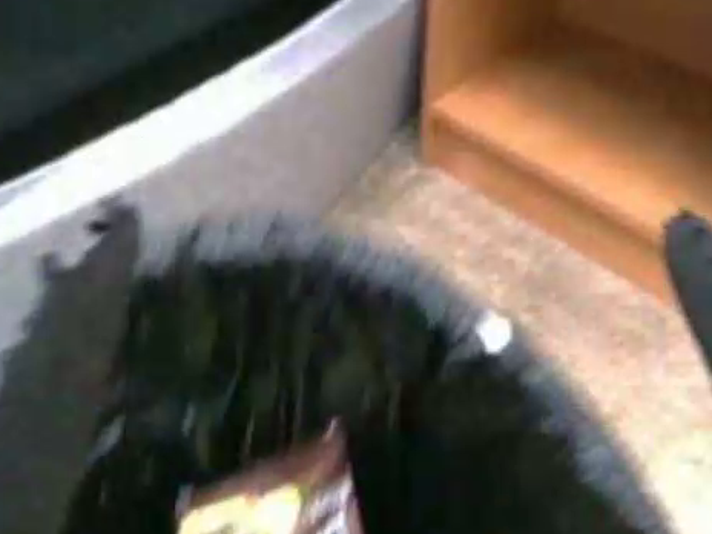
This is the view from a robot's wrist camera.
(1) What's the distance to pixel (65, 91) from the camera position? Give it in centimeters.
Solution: 58cm
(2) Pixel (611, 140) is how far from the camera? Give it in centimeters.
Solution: 88cm
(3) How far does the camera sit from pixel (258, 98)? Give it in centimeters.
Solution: 69cm
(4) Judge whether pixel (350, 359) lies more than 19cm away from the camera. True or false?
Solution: true
